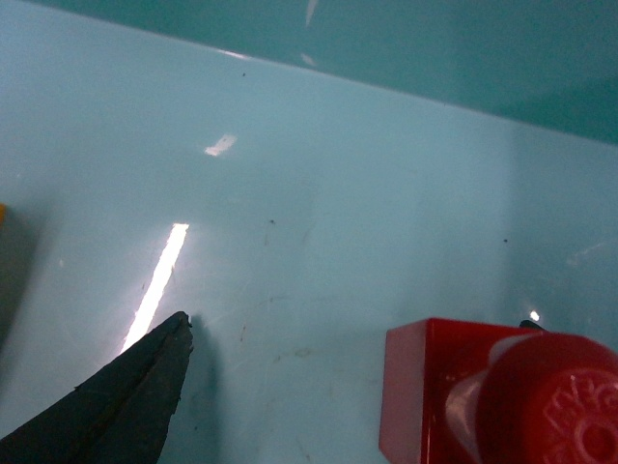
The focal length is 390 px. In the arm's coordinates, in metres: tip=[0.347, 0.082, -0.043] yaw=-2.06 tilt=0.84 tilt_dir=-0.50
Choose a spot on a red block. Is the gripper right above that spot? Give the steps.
Red block: pixel (502, 396)
Going straight down, the gripper lands at: (348, 330)
Gap right in the image ≈ 0.019 m
Gap up in the image ≈ -0.014 m
Image right, in the arm's axes = (cos(yaw), sin(yaw)) = (cos(-2.06), sin(-2.06)) = (-0.470, -0.883)
Image up, in the arm's axes = (-sin(yaw), cos(yaw)) = (0.883, -0.470)
Move = gap right × image right + gap up × image up = 0.019 × (-0.470, -0.883) + (-0.014) × (0.883, -0.470) = (-0.021, -0.010) m
Goal = tip + move = (0.347, 0.082) + (-0.021, -0.010) = (0.326, 0.072) m
Distance to move = √((-0.021)² + (-0.010)²) = 0.023 m
Lined up (within 0.02 m)? 0.023 ≥ 0.02, so no
